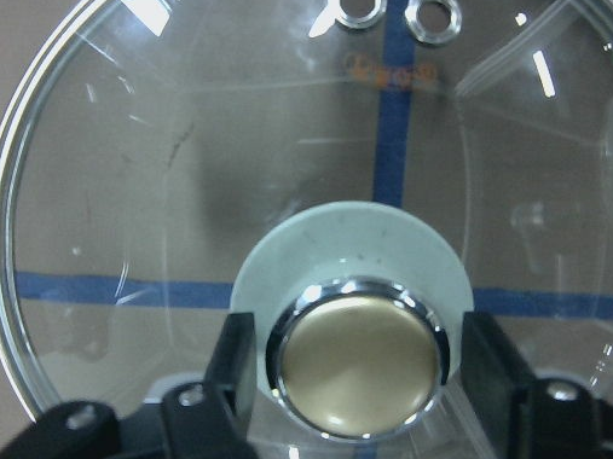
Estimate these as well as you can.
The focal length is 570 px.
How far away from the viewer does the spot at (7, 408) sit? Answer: approx. 21.4 centimeters
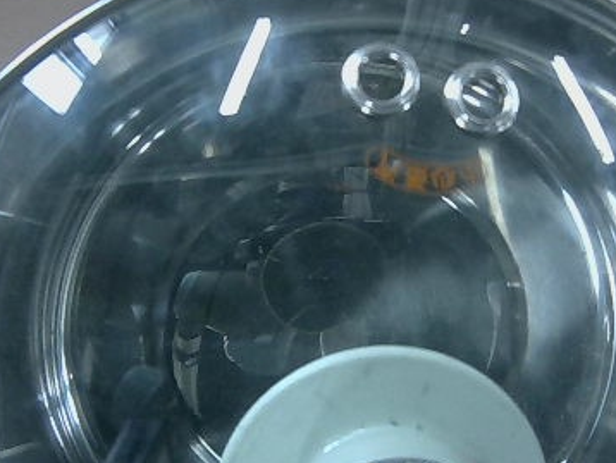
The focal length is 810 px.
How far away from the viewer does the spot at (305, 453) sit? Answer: approx. 14.8 centimeters
